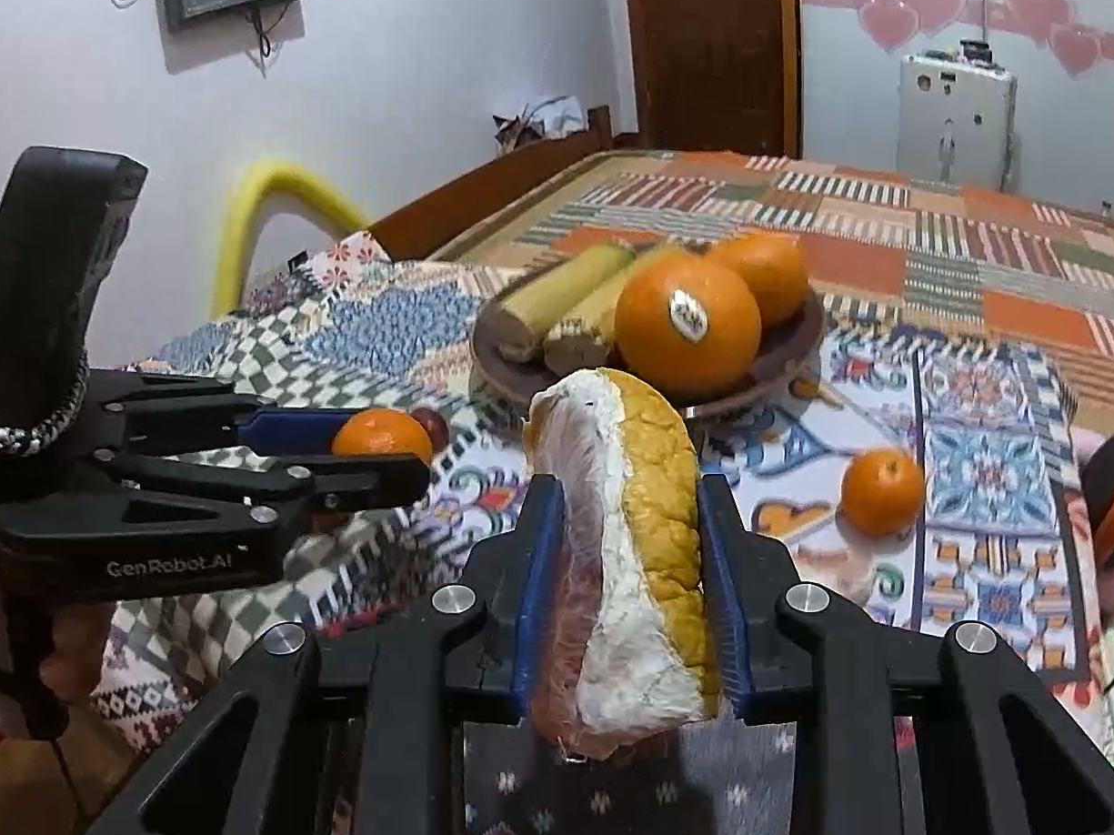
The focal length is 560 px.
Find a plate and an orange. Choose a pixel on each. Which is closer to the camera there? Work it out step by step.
Plate: pixel (792, 342), depth ≈ 28.1 cm
Orange: pixel (686, 317), depth ≈ 22.7 cm
Comparison: 22.7 < 28.1
Closer: orange
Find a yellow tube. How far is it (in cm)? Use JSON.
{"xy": [266, 178], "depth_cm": 113.0}
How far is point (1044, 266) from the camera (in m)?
0.75
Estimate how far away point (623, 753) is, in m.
0.13
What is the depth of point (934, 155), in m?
1.45
